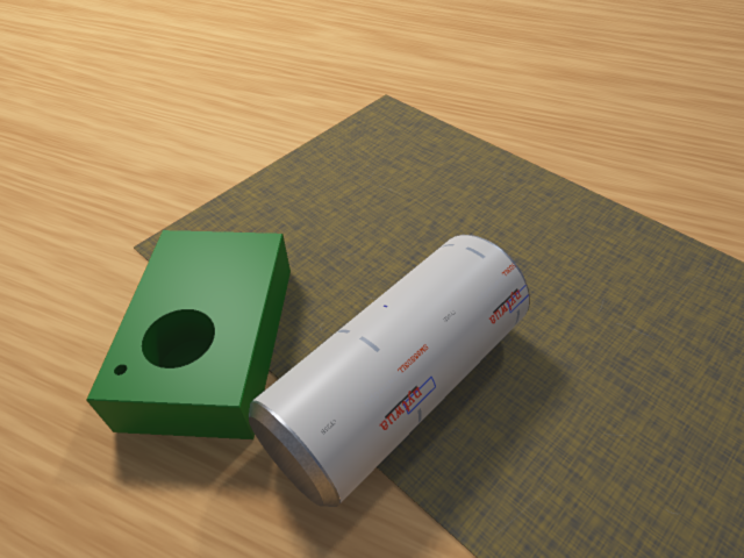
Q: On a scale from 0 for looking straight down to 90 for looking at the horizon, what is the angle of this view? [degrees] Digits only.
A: 41
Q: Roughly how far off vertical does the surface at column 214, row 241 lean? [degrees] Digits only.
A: 90
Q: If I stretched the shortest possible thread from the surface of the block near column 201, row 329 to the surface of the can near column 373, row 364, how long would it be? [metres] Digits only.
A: 0.004
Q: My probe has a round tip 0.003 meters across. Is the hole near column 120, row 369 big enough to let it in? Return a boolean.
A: true
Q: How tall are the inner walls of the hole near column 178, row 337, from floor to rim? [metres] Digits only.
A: 0.025
